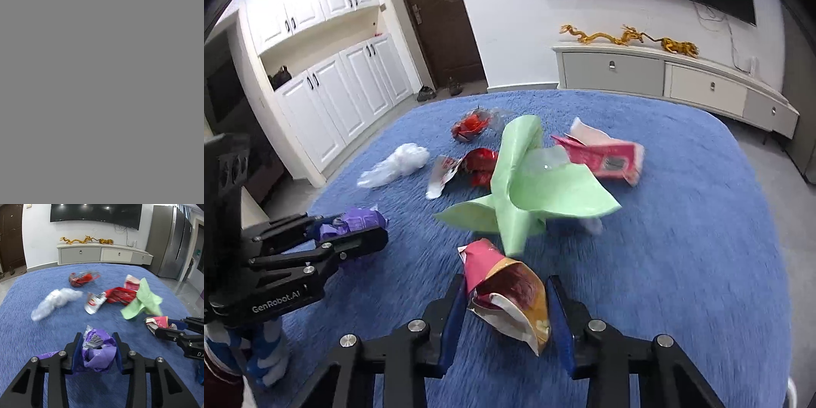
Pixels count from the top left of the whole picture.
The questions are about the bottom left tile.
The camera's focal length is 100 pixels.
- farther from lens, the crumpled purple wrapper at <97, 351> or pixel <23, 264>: pixel <23, 264>
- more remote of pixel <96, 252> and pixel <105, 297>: pixel <96, 252>
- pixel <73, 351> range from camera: 8 cm
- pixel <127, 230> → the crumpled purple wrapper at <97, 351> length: 201 cm
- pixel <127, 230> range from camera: 136 cm
